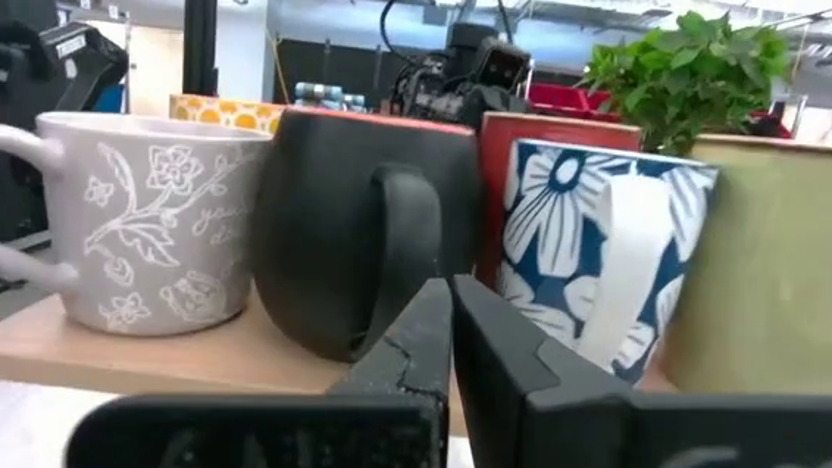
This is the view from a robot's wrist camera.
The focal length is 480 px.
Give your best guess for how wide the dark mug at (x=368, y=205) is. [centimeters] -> 9.4 cm
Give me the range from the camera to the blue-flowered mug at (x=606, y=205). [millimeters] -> About 159 mm from the camera.
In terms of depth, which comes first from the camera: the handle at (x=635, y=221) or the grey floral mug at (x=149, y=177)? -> I'd say the handle.
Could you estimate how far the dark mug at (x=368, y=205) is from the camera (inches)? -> Approximately 6.6 in.
